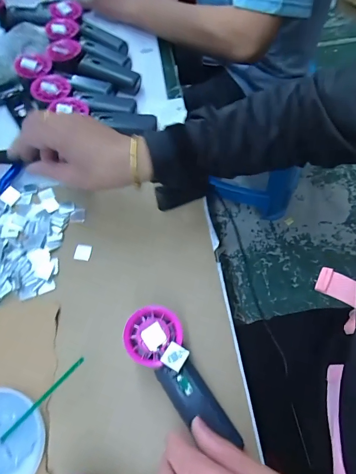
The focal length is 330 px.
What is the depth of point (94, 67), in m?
0.55
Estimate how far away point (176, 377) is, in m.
0.30
